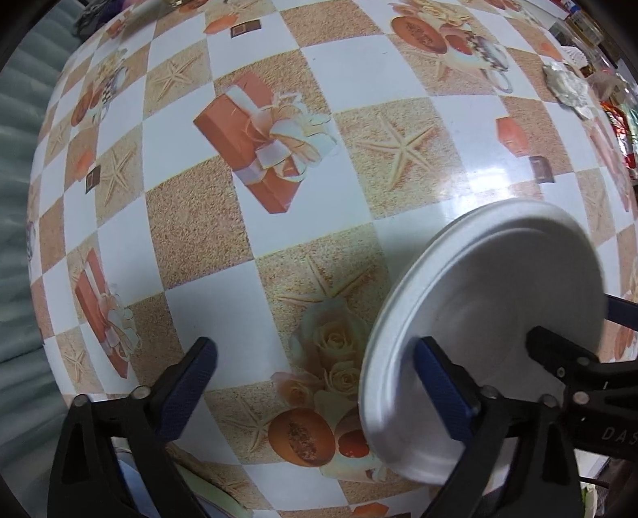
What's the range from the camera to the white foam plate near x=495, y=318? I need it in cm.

~12cm

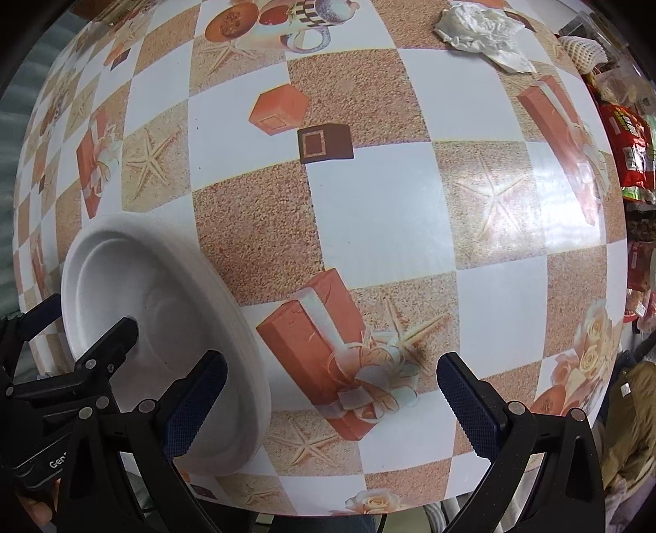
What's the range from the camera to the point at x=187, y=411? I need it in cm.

~7cm

